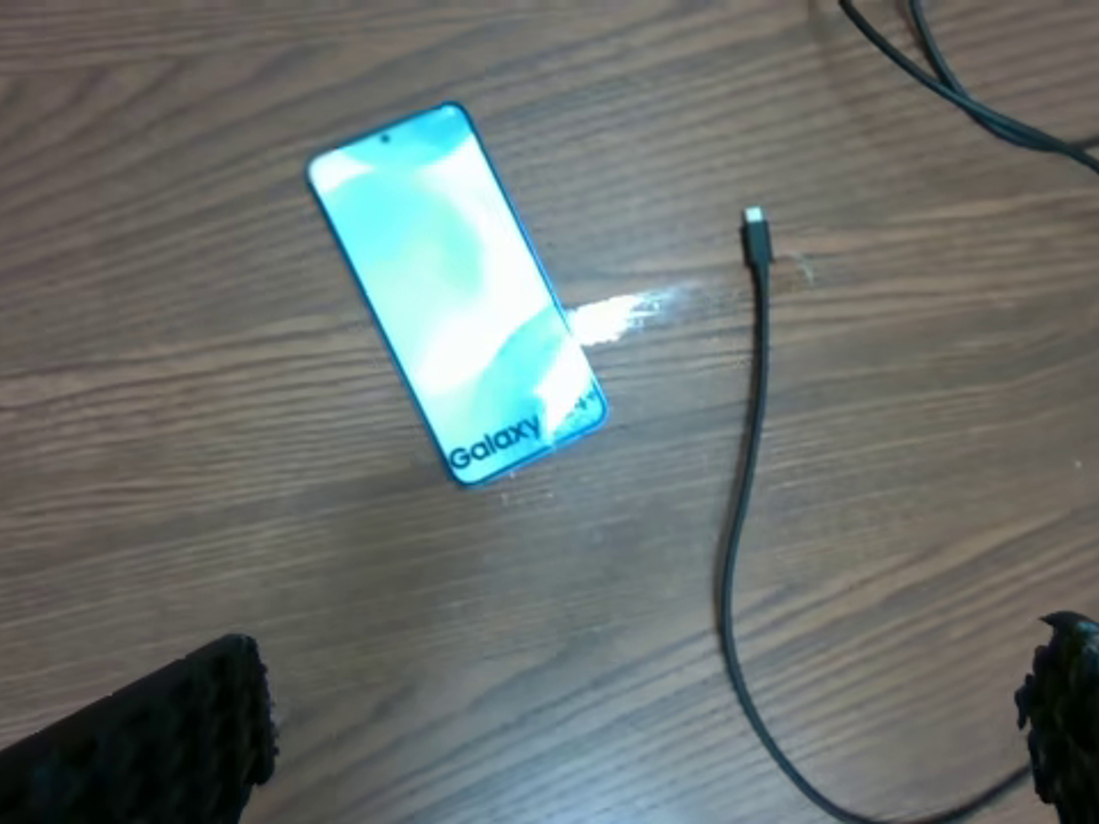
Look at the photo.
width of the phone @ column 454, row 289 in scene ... 7 cm
